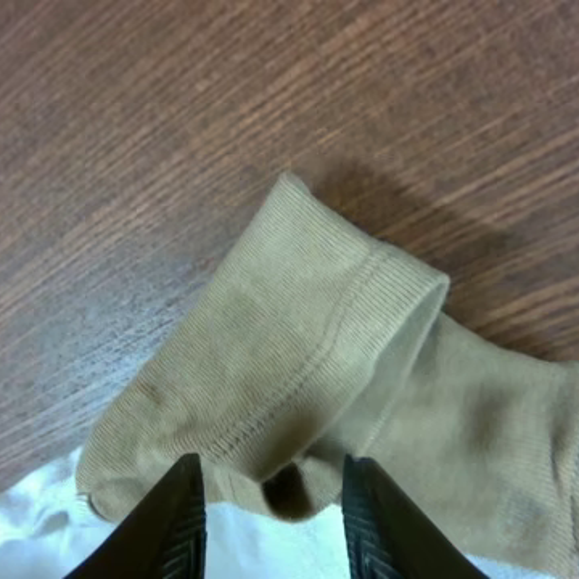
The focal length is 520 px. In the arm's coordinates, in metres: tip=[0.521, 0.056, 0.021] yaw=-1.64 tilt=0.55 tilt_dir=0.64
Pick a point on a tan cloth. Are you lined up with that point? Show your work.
Tan cloth: at (317, 367)
Going straight down, the gripper lands at: (321, 445)
Error right in the picture ≈ 0.000 m
Error up in the picture ≈ 0.017 m
Picture right, in the arm's axes = (cos(yaw), sin(yaw)) = (cos(-1.64), sin(-1.64)) = (-0.069, -0.998)
Picture up, in the arm's axes = (-sin(yaw), cos(yaw)) = (0.998, -0.069)
Move = error right × picture right + error up × picture up = 0.000 × (-0.069, -0.998) + 0.017 × (0.998, -0.069) = (0.017, -0.001) m
Target = tip + move = (0.521, 0.056) + (0.017, -0.001) = (0.538, 0.055) m
Distance to move = √(0.017² + (-0.001)²) = 0.017 m
Lined up (within 0.02 m)? 0.017 < 0.02, so yes
